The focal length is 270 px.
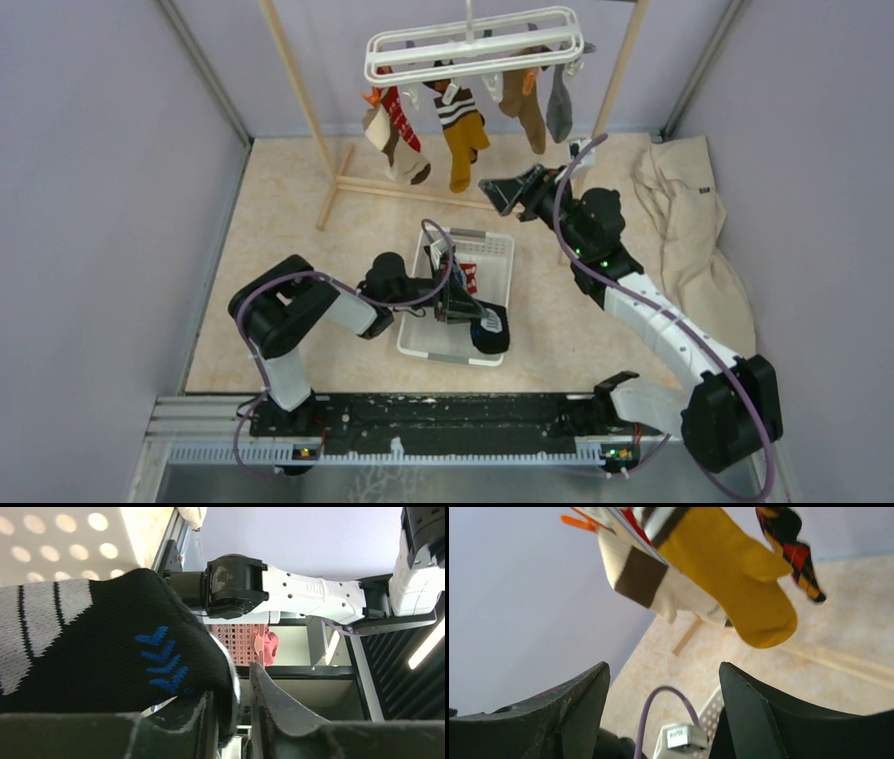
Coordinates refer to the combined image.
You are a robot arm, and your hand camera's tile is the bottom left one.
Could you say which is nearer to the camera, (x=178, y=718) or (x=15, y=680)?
(x=178, y=718)

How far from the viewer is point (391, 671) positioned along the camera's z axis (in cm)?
351.0

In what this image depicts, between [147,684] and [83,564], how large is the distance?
0.083 m

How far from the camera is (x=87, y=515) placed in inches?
5.16

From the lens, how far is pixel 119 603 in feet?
0.374

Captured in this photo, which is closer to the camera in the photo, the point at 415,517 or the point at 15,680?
the point at 15,680

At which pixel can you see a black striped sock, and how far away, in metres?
[90,645], 0.111 metres

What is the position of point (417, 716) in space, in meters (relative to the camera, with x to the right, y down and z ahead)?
(2.268, 0.965, 3.012)

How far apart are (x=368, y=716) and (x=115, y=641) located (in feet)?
14.731

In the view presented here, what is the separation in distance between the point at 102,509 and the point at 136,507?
239 mm

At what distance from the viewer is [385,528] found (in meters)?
0.651

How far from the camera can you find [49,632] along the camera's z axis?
4.41 inches

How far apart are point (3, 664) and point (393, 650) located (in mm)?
4134

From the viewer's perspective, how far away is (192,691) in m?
0.101

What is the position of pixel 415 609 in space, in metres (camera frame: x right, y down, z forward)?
(0.296, -0.037, 0.398)

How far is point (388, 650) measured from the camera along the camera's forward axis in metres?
3.582

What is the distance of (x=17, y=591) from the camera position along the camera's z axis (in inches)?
4.57

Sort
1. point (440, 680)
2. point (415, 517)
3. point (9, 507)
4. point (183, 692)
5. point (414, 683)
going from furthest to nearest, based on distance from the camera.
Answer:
point (414, 683) → point (440, 680) → point (415, 517) → point (9, 507) → point (183, 692)
